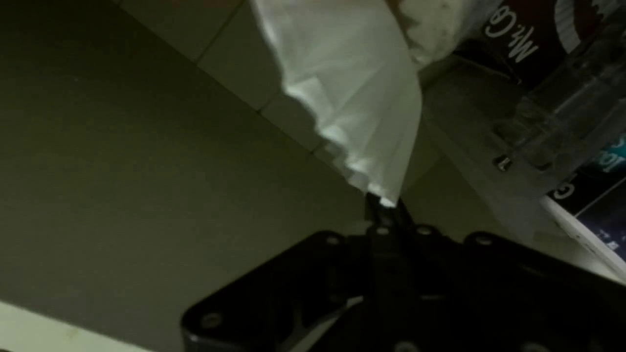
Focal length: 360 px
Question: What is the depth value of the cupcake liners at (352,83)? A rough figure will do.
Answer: 15cm

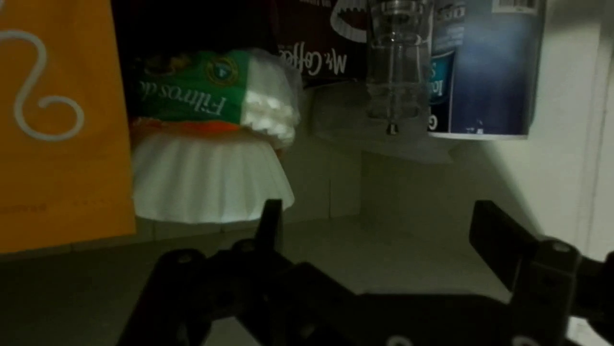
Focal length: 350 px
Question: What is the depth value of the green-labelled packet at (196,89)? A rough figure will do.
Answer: 19cm

